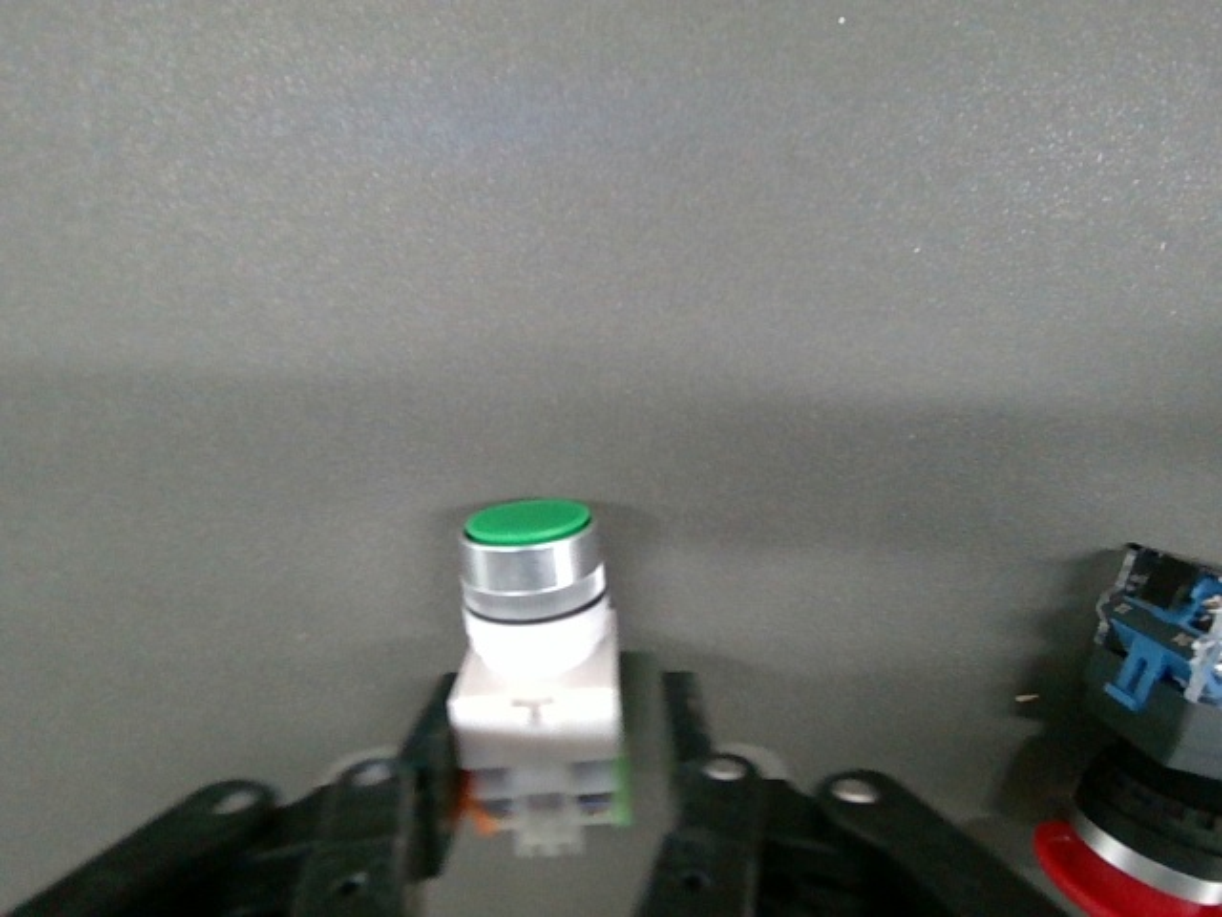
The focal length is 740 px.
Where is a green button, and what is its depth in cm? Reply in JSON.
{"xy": [520, 524], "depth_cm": 14.2}
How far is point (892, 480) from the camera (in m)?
0.161
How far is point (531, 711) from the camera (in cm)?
13.6
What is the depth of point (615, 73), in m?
0.142
